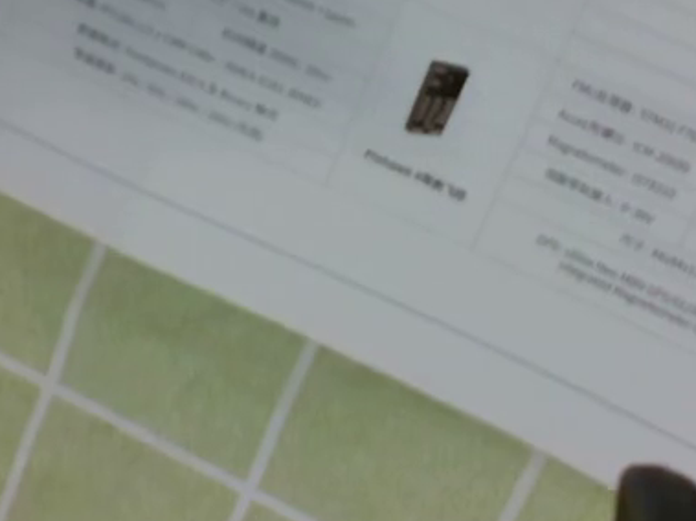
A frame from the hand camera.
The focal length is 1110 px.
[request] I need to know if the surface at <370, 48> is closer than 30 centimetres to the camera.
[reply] Yep.
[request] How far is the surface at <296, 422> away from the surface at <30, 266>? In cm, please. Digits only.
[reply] 6.5
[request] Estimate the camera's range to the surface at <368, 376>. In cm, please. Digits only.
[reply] 22.0
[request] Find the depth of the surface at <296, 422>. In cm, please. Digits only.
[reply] 22.6
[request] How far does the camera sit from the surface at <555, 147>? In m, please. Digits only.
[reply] 0.198
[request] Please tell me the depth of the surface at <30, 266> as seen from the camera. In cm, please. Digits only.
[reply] 23.3
